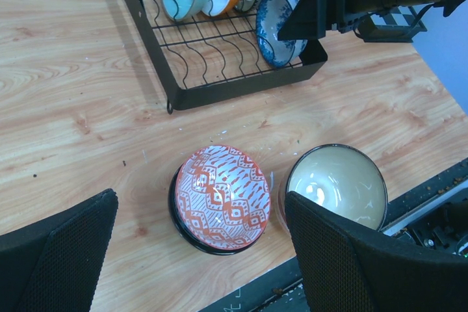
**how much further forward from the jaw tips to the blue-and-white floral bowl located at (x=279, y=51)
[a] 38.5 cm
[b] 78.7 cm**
[a] 38.5 cm

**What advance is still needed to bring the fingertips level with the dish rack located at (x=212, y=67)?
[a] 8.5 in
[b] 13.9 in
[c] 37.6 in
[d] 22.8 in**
[b] 13.9 in

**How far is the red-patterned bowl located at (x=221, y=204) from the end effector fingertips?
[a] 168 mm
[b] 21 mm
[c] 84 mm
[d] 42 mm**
[a] 168 mm

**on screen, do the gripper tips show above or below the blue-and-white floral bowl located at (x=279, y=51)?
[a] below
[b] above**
[a] below

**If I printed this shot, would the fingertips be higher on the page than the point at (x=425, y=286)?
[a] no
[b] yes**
[b] yes

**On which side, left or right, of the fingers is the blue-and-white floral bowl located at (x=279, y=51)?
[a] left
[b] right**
[b] right

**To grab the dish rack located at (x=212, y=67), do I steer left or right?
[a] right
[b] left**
[a] right

